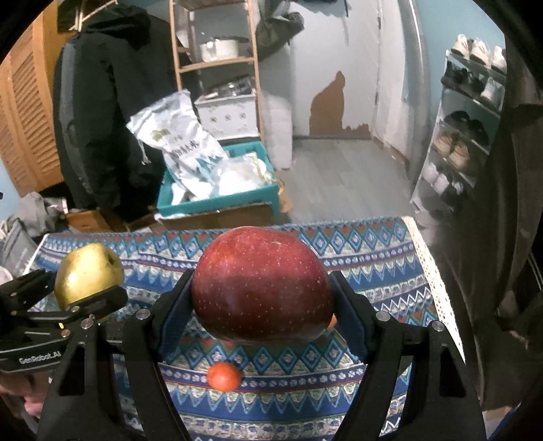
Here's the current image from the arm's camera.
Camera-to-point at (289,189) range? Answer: around 1133 mm
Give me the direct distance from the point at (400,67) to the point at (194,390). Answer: around 1889 mm
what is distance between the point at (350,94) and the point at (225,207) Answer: around 1440 mm
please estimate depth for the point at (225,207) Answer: around 575 mm
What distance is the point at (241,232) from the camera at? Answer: around 102 mm
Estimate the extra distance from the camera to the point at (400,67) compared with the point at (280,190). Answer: around 364 mm
